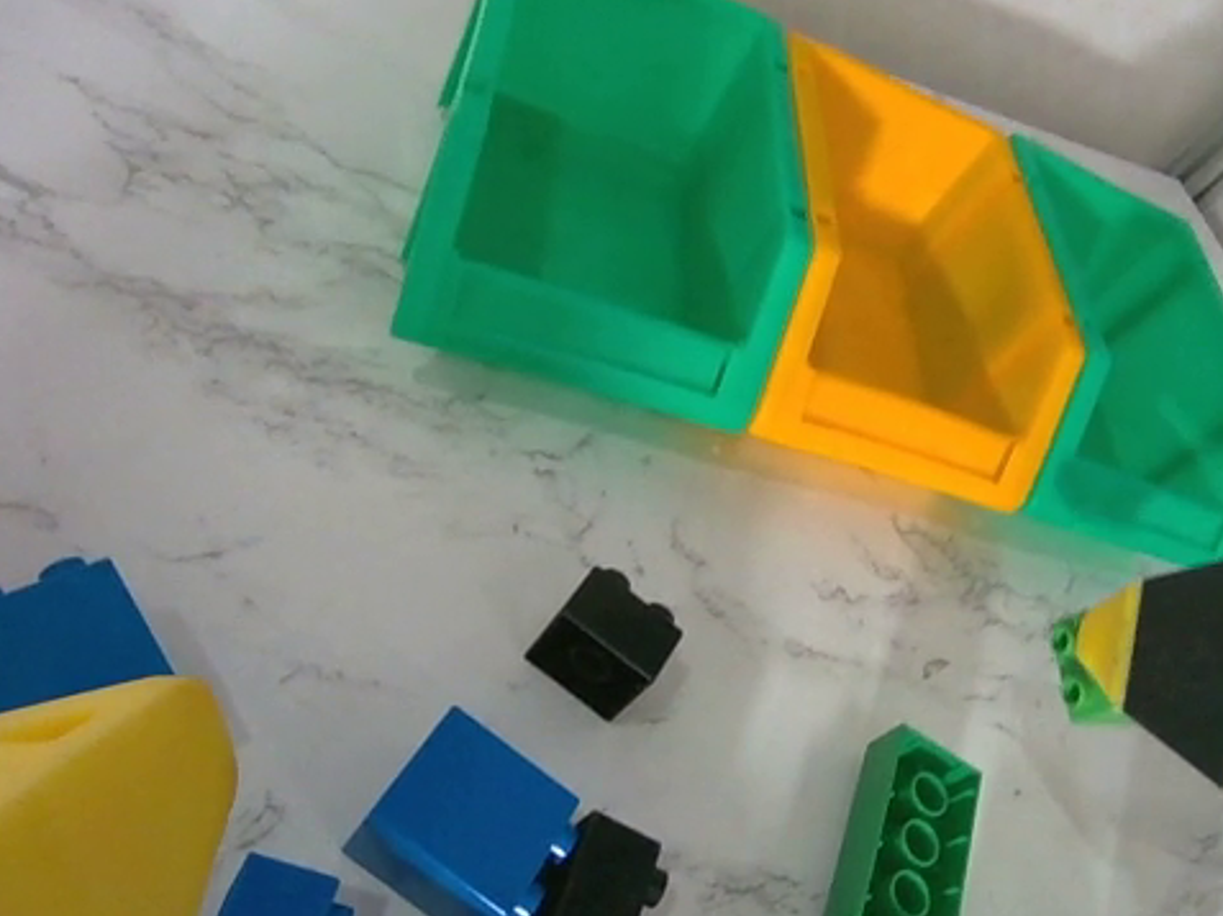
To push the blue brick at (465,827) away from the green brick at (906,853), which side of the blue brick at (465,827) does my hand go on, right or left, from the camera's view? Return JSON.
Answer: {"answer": "right"}
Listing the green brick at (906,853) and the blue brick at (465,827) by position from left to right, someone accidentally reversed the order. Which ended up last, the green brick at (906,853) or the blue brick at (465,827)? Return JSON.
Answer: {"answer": "the blue brick"}
